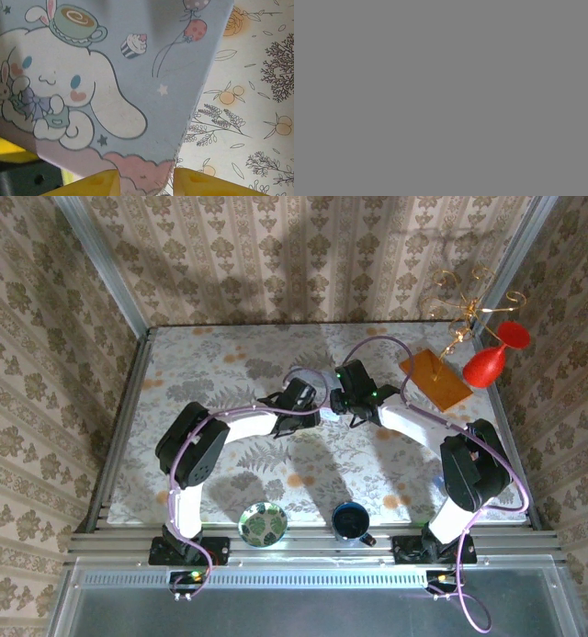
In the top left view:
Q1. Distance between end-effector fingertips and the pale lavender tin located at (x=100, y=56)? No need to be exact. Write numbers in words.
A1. sixty-three millimetres

